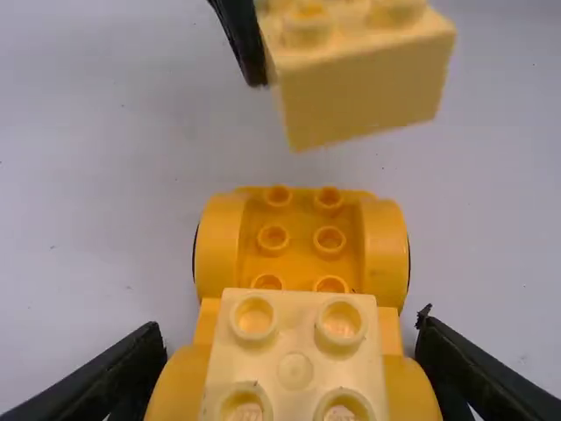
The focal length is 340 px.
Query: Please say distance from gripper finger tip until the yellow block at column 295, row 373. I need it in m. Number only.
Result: 0.035
